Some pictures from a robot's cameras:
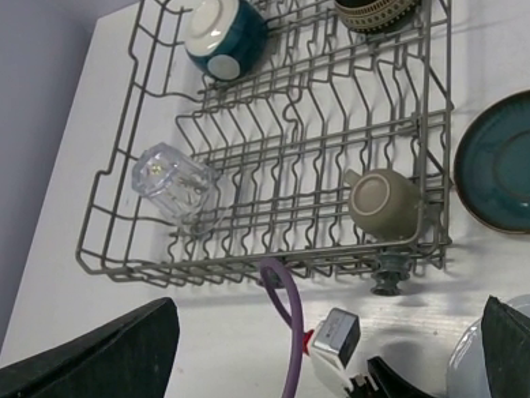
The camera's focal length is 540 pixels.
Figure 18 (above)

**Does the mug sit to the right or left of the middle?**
Right

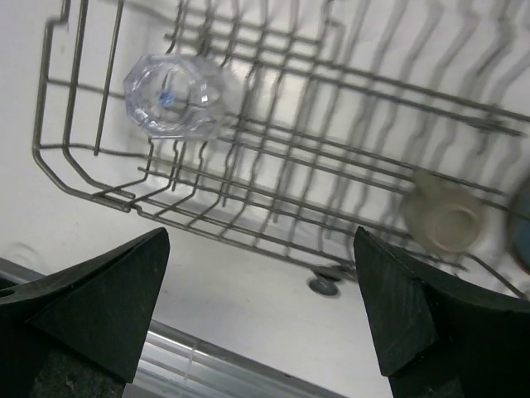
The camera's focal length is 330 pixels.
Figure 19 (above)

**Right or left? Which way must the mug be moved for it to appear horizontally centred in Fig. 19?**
Left

